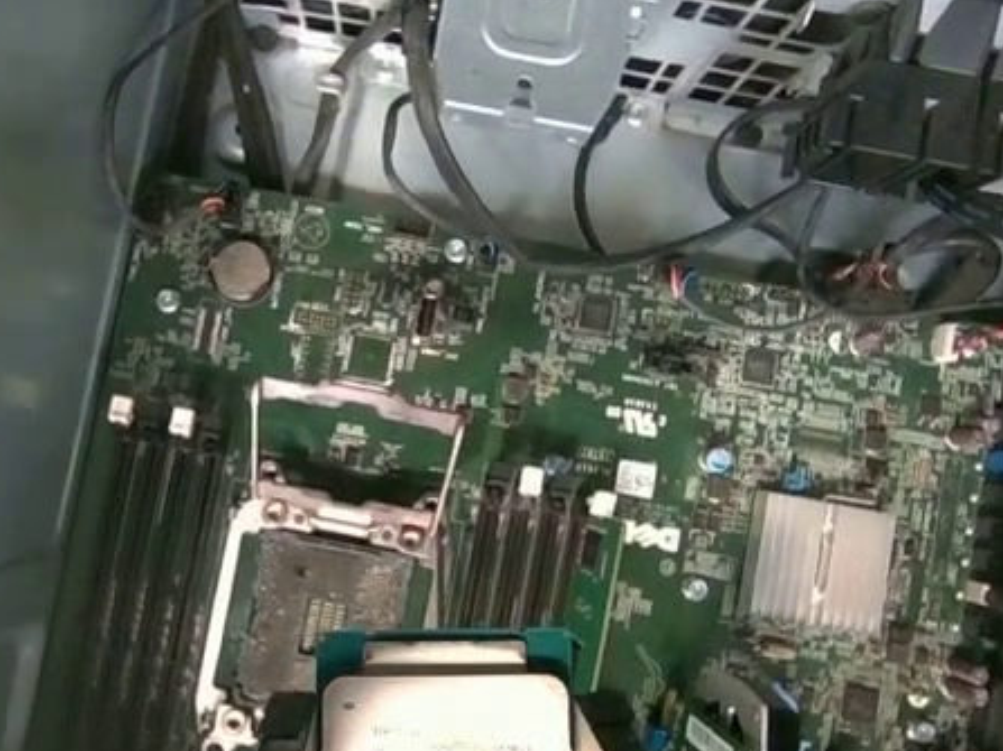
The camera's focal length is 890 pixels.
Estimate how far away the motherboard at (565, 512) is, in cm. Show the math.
Physical size ~ 30.4 cm
Edges: (81, 493), (973, 529)
Size in pixels = sqrt((973 - 81)**2 + (529 - 493)**2) = 893 px
Distance = focal length * physical size / size in pixels = 890 * 30.4 / 893 = 30.3 cm
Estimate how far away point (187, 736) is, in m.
0.296
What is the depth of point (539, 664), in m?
0.160
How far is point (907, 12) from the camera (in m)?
0.233
